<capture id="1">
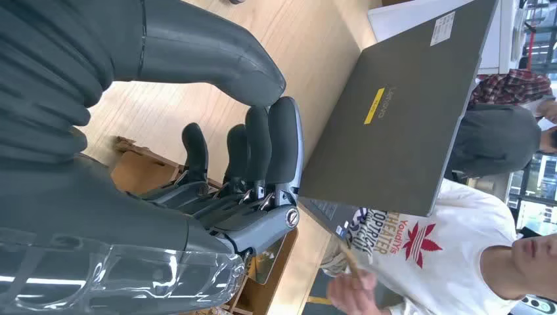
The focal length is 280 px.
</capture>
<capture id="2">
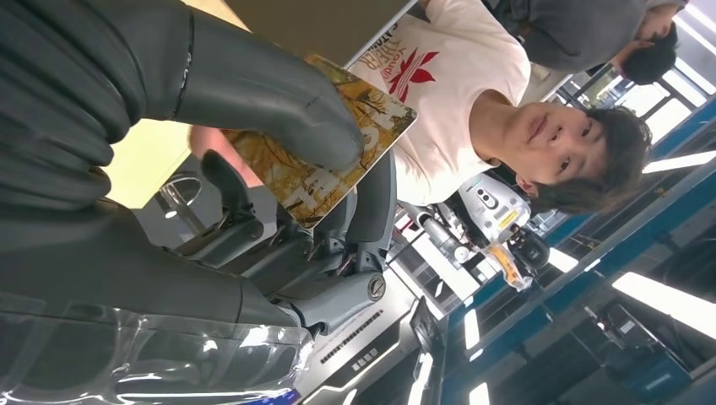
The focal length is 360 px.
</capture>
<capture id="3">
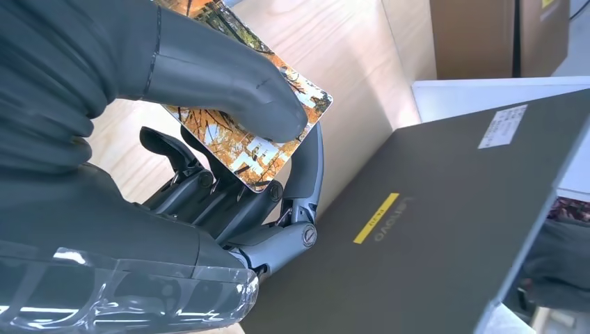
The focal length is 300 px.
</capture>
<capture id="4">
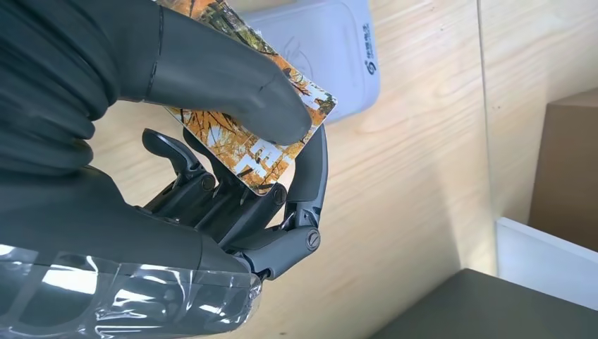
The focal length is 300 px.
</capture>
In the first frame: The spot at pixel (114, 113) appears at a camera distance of 10.9 inches.
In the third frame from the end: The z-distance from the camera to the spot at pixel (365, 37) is 10.8 inches.
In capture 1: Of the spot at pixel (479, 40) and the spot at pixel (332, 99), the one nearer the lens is the spot at pixel (479, 40).
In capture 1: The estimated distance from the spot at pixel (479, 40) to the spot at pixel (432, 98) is 3.5 inches.
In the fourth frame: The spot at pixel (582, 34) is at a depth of 14.6 inches.
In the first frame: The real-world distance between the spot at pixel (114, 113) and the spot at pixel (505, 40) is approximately 25.2 inches.
